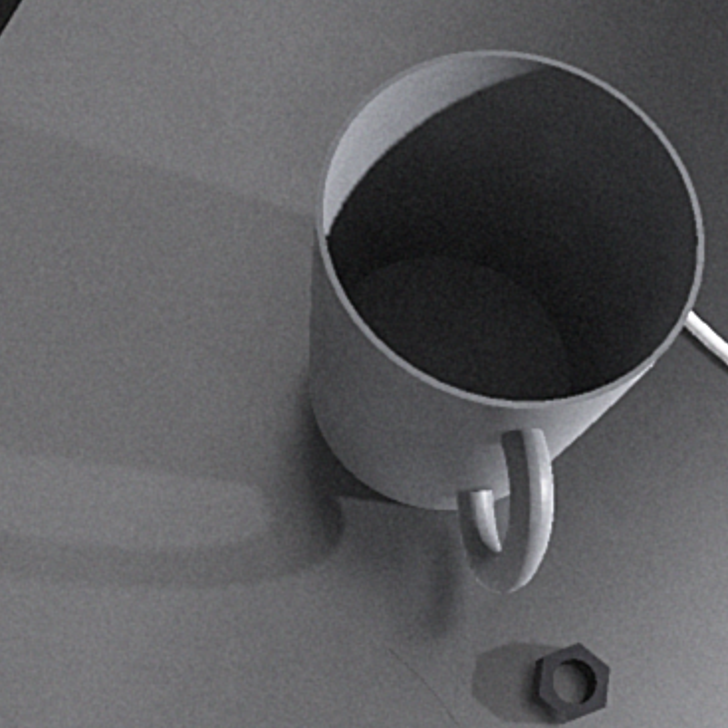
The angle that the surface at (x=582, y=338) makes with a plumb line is 3°.
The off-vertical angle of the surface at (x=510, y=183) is 3°.
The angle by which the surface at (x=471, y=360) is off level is 0°.
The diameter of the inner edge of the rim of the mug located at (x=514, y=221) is 3.4 in.
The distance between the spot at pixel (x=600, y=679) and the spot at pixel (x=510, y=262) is 5.0 in.
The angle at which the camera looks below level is 68°.
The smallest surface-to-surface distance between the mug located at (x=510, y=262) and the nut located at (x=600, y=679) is 1.2 in.
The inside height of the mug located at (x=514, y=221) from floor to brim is 3.9 in.
